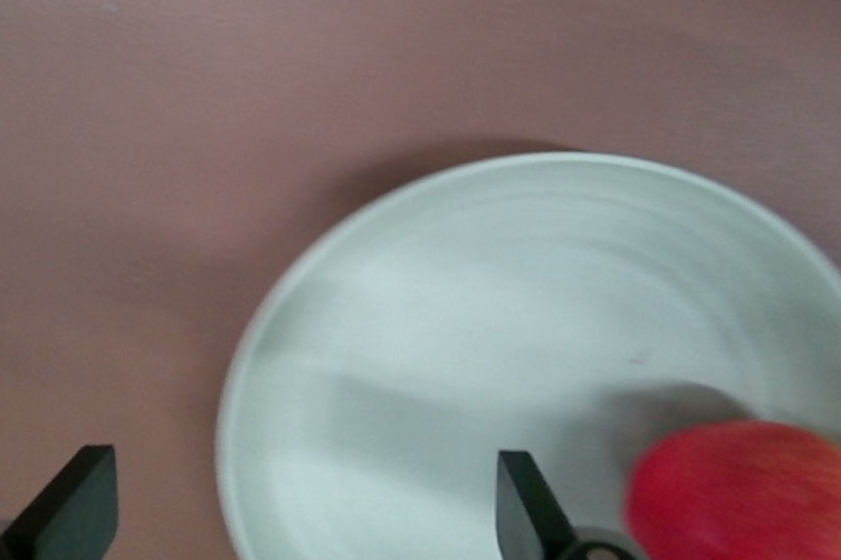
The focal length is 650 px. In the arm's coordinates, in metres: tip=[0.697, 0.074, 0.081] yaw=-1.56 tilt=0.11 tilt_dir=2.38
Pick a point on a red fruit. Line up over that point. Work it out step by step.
Red fruit: pixel (753, 494)
Where the gripper would land: (338, 354)
Offset right in the image ≈ 0.124 m
Offset up in the image ≈ -0.020 m
Image right, in the arm's axes = (cos(yaw), sin(yaw)) = (cos(-1.56), sin(-1.56)) = (0.011, -1.000)
Image up, in the arm's axes = (-sin(yaw), cos(yaw)) = (1.000, 0.011)
Move = offset right * image right + offset up * image up = 0.124 * (0.011, -1.000) + (-0.020) * (1.000, 0.011) = (-0.019, -0.124) m
Goal = tip + move = (0.697, 0.074) + (-0.019, -0.124) = (0.678, -0.050) m
Length of the move = sqrt((-0.019)^2 + (-0.124)^2) = 0.125 m
Lined up before moving (within 0.02 m)? 0.125 >= 0.02, so no
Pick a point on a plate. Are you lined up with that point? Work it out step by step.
Plate: pixel (571, 309)
Where the gripper would land: (338, 354)
Offset right in the image ≈ 0.083 m
Offset up in the image ≈ 0.018 m
Image right, in the arm's axes = (cos(yaw), sin(yaw)) = (cos(-1.56), sin(-1.56)) = (0.011, -1.000)
Image up, in the arm's axes = (-sin(yaw), cos(yaw)) = (1.000, 0.011)
Move = offset right * image right + offset up * image up = 0.083 * (0.011, -1.000) + 0.018 * (1.000, 0.011) = (0.019, -0.083) m
Goal = tip + move = (0.697, 0.074) + (0.019, -0.083) = (0.716, -0.009) m
Length of the move = sqrt(0.019^2 + (-0.083)^2) = 0.085 m
Lined up (within 0.02 m)? 0.085 >= 0.02, so no
